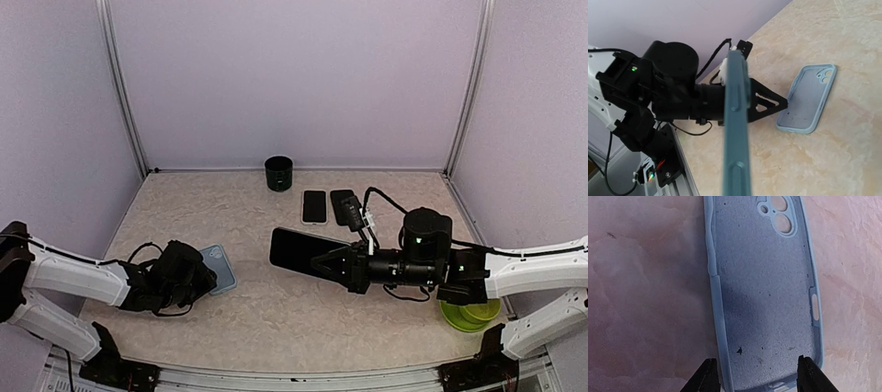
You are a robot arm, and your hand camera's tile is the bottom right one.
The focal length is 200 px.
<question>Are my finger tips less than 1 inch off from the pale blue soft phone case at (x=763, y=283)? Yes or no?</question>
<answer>No.</answer>
